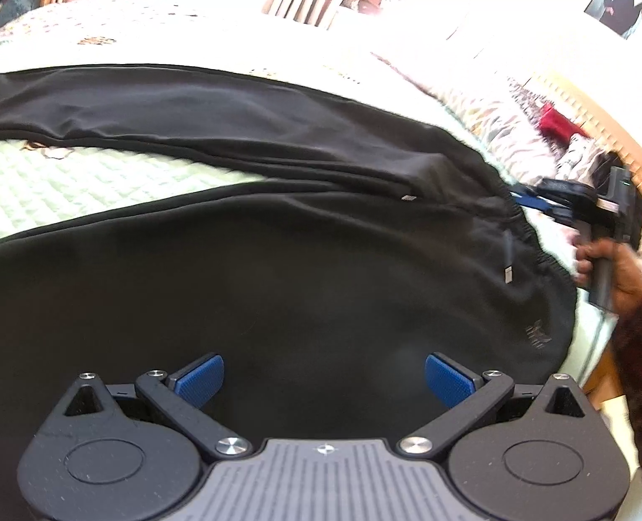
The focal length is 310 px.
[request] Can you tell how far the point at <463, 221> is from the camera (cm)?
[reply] 35.1 centimeters
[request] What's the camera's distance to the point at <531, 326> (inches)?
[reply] 11.6 inches
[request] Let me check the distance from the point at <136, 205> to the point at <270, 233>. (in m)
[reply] 0.094 meters
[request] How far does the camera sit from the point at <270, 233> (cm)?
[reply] 21.4 centimeters
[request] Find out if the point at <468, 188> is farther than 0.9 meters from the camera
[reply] no
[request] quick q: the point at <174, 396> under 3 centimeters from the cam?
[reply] no
